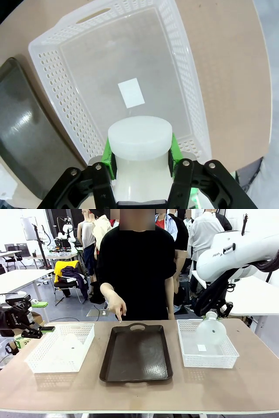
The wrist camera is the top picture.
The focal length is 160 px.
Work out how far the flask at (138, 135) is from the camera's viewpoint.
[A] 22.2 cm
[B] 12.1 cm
[B]
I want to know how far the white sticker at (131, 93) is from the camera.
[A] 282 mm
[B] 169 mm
[A]
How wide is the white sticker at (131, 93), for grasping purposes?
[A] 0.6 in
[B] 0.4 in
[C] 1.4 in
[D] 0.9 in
[C]
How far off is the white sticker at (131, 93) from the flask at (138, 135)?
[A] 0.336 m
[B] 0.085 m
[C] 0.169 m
[C]
